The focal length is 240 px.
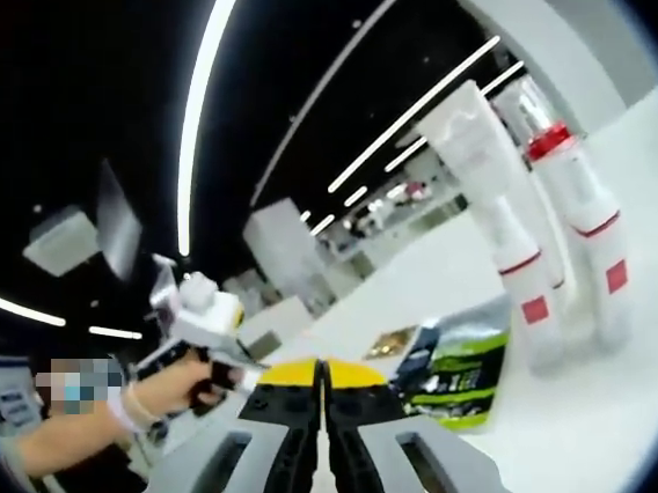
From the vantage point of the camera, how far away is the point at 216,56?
4.041ft

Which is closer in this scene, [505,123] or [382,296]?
[505,123]

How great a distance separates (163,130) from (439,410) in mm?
2795

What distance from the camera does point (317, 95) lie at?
2.54m

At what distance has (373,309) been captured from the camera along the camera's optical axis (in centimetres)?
49.4

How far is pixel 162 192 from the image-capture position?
8.673 ft

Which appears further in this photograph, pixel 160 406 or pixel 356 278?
pixel 356 278

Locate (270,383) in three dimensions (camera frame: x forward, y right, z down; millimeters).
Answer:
(82, -22, 52)

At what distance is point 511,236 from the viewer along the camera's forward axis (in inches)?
3.99

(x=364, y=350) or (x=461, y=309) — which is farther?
(x=364, y=350)

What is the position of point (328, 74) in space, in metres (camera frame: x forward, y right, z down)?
(2.284, 0.003, -1.943)

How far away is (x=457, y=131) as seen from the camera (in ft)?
0.46

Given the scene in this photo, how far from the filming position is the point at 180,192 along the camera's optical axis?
2.58 metres

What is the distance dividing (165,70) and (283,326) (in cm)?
249.4

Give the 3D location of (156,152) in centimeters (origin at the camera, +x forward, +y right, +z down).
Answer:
(206.0, -186.8, -104.8)

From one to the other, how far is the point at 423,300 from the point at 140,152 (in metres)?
2.85

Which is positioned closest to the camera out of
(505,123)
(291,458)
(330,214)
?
(291,458)

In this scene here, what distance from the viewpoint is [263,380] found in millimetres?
83

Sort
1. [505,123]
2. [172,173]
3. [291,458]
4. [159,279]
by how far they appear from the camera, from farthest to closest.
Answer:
[172,173] → [159,279] → [505,123] → [291,458]

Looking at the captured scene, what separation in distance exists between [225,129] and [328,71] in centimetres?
139.4

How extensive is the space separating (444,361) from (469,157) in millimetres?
172

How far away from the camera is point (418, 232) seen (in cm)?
262.3

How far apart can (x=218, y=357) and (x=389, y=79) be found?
389.3 centimetres
